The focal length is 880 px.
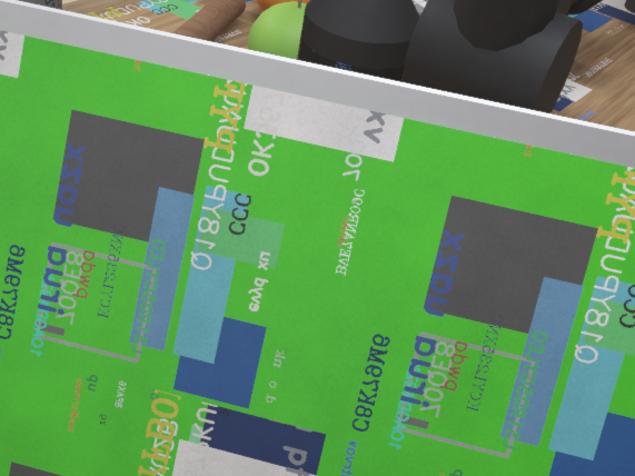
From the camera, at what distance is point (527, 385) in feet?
0.80

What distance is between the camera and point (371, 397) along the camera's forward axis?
0.25m

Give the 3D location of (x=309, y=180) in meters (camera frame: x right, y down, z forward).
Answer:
(-0.002, -0.016, 0.242)

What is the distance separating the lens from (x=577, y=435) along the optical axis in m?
0.25

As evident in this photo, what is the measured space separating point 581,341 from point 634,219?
0.04 meters

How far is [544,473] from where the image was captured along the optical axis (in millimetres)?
248

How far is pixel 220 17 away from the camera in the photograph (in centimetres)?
69.4

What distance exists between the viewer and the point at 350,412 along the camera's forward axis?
0.25 metres

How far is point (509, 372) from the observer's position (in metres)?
0.24

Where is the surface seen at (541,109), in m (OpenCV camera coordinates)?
(0.104, -0.060, 0.418)

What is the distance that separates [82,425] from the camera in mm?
259

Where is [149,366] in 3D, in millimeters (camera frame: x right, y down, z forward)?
(-49, 37, 254)

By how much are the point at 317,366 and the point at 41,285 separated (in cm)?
8.3

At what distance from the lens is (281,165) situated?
24.2cm

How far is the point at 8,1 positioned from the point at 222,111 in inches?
2.69
